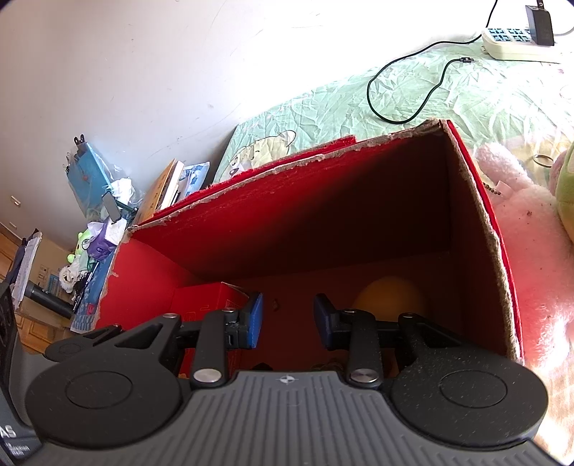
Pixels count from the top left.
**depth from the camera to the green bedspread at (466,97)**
27.2cm.

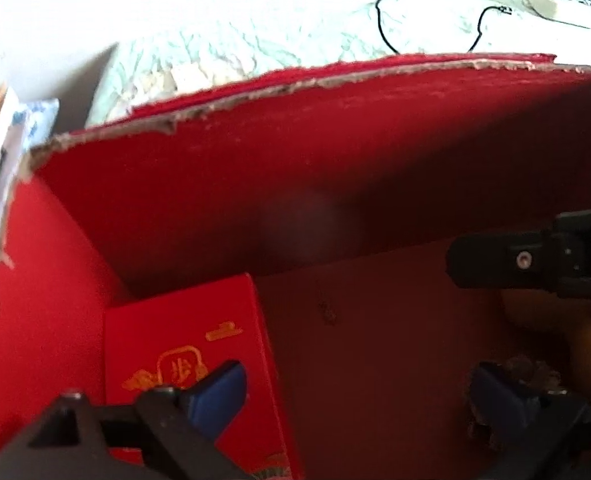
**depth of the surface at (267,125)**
16.6cm.

